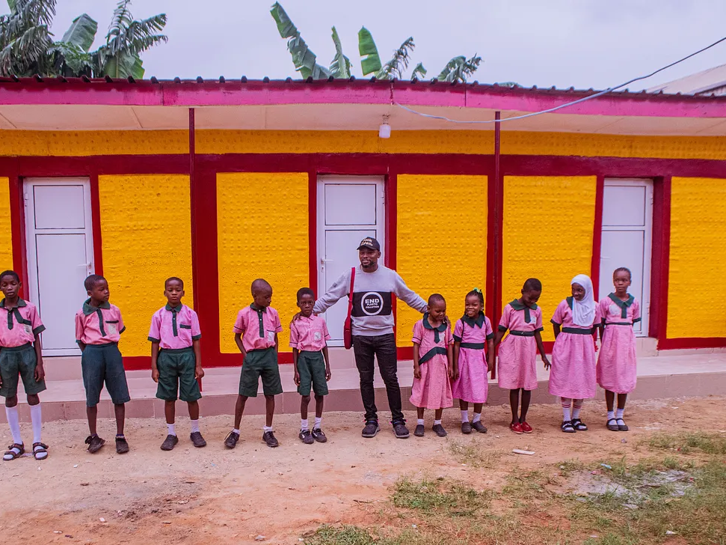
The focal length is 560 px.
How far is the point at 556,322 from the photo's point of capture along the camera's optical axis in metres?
5.10

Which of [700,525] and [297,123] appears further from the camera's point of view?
[297,123]

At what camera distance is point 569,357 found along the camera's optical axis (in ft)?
16.5

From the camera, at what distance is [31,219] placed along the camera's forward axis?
617 cm

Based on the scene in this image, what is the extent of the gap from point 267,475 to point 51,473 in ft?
5.19

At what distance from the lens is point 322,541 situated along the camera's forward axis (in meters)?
3.01

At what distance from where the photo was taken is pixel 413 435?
488 cm

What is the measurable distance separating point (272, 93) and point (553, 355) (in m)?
3.57

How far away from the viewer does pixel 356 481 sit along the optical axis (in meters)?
3.90

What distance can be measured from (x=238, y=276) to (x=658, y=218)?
5.21 metres

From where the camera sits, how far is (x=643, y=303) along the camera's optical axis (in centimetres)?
722

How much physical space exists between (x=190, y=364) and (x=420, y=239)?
312cm

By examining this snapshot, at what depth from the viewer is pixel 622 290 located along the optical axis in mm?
5094

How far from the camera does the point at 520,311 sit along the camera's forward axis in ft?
16.2

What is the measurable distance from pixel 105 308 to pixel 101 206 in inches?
82.1

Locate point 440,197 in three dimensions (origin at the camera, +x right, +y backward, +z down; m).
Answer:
(0.90, -6.55, -0.88)

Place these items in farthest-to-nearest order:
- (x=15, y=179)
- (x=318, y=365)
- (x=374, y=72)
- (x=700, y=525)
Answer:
(x=374, y=72)
(x=15, y=179)
(x=318, y=365)
(x=700, y=525)

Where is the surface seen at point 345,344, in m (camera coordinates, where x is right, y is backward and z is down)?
(-0.15, -4.78, 0.62)

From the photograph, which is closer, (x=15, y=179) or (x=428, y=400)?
(x=428, y=400)

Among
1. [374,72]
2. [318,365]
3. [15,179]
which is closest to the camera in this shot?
[318,365]

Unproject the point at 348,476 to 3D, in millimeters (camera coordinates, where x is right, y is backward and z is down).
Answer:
(-108, -3999, 1455)

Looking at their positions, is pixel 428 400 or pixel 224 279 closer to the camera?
pixel 428 400

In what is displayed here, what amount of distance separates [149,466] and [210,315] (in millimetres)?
2318
